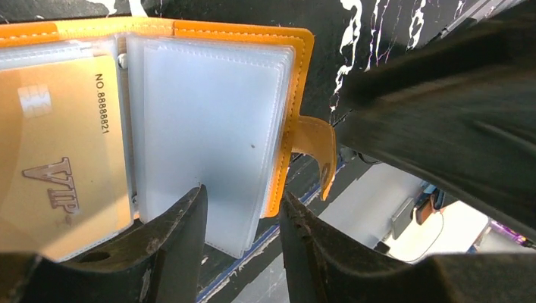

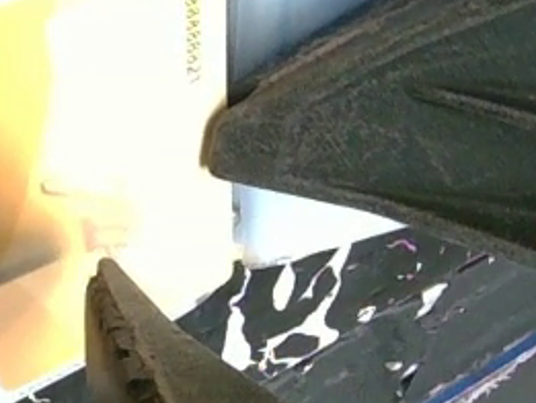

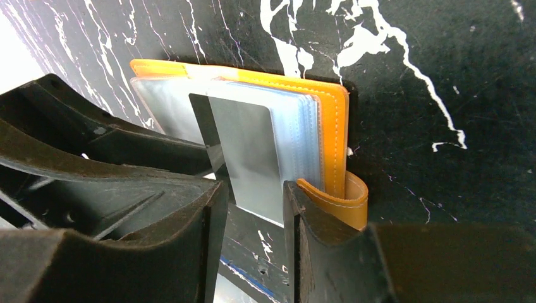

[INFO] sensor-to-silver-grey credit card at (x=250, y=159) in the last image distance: 154 mm.
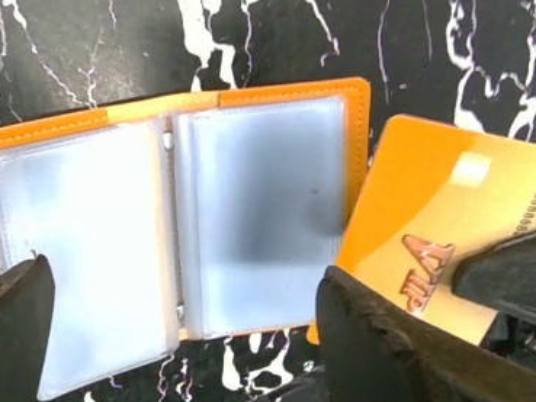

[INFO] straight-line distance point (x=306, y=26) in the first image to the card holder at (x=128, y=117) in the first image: 121 mm.
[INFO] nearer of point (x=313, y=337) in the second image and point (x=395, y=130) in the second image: Point (x=395, y=130) in the second image.
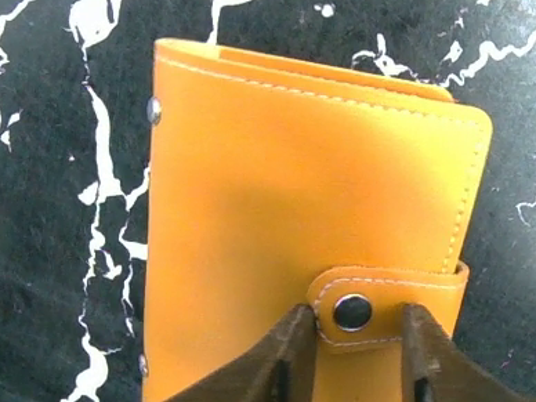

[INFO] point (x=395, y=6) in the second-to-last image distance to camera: 273 mm.
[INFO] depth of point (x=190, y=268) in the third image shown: 78 mm.
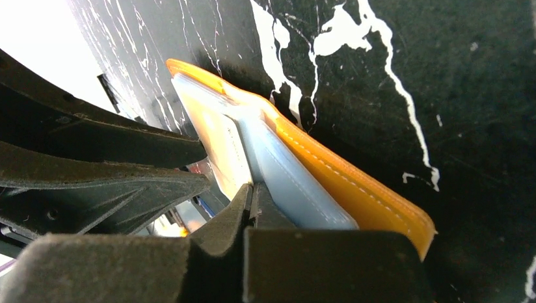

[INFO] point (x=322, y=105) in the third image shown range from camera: 109 mm.
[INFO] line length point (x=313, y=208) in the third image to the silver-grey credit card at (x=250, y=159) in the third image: 64 mm.
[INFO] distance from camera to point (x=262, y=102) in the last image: 114 mm.
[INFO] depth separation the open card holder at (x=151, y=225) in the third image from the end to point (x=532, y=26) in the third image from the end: 107 mm.
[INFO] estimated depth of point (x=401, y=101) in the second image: 152 mm.
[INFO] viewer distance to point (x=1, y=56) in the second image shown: 125 mm.
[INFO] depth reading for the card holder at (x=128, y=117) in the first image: 132 mm.
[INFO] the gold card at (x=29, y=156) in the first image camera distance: 105 mm.
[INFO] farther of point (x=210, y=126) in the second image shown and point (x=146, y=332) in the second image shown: Point (x=210, y=126) in the second image shown.
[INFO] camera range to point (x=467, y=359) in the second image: 331 mm.
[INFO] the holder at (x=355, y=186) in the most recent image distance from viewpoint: 88 mm.
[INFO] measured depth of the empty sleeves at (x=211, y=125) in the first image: 131 mm.
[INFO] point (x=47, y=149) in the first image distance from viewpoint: 109 mm.
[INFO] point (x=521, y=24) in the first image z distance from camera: 105 mm.
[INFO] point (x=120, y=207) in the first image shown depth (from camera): 146 mm.
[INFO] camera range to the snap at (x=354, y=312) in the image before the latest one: 141 mm.
